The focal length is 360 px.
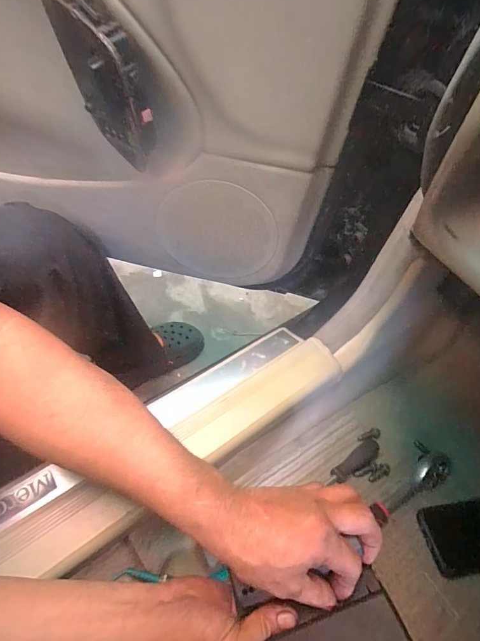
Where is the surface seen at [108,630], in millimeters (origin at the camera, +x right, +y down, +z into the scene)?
(-101, 238, 270)

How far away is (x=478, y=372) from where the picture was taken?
0.591 metres

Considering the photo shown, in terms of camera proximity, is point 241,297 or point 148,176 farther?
point 241,297

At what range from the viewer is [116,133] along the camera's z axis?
0.372 meters

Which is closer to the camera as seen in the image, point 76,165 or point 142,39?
point 142,39

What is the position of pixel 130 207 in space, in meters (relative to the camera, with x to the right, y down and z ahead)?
(-0.130, -0.132, 0.435)

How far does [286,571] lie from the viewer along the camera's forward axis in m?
0.261

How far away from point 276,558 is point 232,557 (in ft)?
0.108

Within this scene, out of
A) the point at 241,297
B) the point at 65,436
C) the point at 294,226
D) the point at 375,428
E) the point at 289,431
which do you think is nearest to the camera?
the point at 65,436

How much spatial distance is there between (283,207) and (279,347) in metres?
0.196

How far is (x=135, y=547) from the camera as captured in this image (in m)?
0.387

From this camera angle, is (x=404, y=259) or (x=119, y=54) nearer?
(x=119, y=54)

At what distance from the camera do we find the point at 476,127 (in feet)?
0.608

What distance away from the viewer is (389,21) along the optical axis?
12.11 inches

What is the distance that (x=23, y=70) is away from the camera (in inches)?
15.23

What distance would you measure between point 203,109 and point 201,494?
335 millimetres

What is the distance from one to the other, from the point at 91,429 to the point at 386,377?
0.486 meters

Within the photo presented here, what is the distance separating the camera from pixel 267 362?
0.498 metres

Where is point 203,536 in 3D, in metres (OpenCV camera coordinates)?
(-0.027, 0.164, 0.270)

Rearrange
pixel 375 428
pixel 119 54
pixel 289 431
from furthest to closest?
pixel 375 428 > pixel 289 431 > pixel 119 54

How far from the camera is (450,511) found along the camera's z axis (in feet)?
1.650

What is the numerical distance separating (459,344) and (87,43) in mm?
634

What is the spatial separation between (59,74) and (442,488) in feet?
2.304
